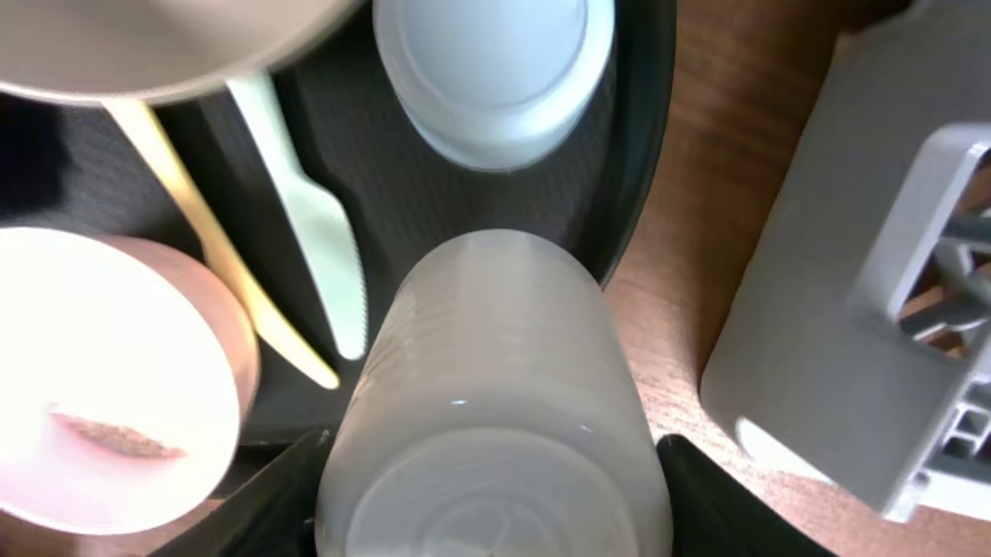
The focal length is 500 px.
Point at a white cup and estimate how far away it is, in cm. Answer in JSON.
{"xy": [493, 62], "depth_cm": 11.7}
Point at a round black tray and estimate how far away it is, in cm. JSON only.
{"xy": [84, 191], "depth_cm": 20.8}
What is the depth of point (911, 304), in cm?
22.1
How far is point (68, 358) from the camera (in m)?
0.21
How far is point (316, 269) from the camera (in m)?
0.21
